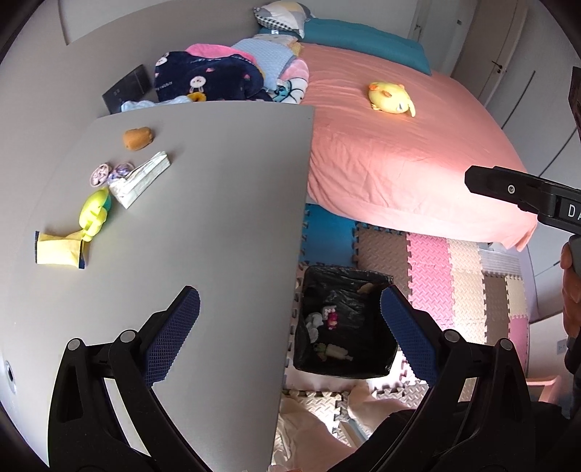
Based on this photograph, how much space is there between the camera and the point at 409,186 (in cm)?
77.3

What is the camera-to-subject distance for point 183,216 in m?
0.207

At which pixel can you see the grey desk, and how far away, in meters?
(217, 218), 0.208 meters

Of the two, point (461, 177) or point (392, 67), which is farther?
point (392, 67)

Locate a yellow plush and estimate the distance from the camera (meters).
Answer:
(390,98), 0.741 meters

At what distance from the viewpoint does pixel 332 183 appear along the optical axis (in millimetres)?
821

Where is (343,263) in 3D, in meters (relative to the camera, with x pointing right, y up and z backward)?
(0.233, -0.145, -0.989)

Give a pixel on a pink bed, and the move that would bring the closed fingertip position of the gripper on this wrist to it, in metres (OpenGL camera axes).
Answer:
(399,145), offset (0.397, 0.347, -0.581)

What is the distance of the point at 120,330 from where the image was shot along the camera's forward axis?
147 mm

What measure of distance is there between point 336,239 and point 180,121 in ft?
2.859

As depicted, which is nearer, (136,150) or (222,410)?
(222,410)

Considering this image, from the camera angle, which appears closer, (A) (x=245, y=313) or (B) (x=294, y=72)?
(A) (x=245, y=313)

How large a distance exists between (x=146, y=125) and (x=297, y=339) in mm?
673

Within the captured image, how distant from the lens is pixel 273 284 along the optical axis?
0.600 feet

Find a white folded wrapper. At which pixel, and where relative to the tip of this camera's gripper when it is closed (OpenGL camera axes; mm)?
(139, 180), offset (-161, 89, -63)

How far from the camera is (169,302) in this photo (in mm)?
167

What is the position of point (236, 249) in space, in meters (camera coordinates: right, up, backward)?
(-0.049, -0.016, -0.195)

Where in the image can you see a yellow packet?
[59, 249]

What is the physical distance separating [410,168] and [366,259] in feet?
1.501

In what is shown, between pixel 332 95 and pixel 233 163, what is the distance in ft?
2.648

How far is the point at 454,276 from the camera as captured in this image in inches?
37.59

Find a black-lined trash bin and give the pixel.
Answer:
[345, 323]

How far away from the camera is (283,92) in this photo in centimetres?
69.4
